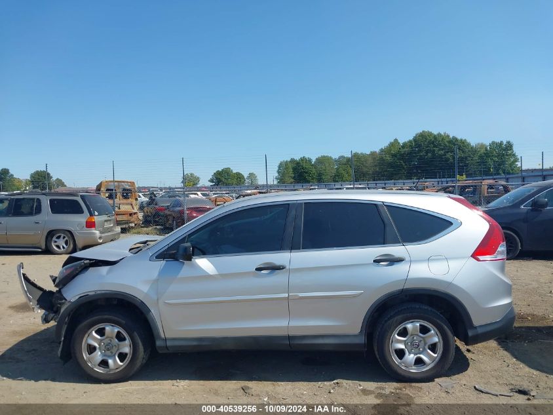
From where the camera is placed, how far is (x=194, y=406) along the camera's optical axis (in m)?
3.81

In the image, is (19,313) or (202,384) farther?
(19,313)

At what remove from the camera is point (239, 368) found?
4547mm

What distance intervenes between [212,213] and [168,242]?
20.2 inches

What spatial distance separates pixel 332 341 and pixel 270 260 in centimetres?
94

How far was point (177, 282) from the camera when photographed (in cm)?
416

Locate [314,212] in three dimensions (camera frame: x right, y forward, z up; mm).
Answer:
(368, 4371, -51)

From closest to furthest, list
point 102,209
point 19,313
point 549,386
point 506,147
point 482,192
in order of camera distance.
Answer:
point 549,386 < point 19,313 < point 102,209 < point 482,192 < point 506,147

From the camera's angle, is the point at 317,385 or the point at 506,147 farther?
the point at 506,147

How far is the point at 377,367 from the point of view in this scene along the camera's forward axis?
450cm

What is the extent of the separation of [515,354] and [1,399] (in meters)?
5.08

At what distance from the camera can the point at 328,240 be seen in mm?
4234

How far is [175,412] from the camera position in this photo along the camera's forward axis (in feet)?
12.2

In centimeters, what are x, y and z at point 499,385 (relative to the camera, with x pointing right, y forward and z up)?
(205, 411, -164)

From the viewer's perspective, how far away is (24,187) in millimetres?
38266

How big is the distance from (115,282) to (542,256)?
30.9 ft

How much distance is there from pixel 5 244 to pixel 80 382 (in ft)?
29.9

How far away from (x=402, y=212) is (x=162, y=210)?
14293 mm

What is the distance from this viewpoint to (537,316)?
5904 mm

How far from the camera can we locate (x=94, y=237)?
1178cm

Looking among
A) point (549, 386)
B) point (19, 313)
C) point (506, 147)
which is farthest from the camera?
point (506, 147)

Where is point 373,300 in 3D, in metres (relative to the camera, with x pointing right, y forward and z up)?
(0.88, 4.06, -0.85)

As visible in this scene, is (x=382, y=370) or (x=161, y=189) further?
(x=161, y=189)
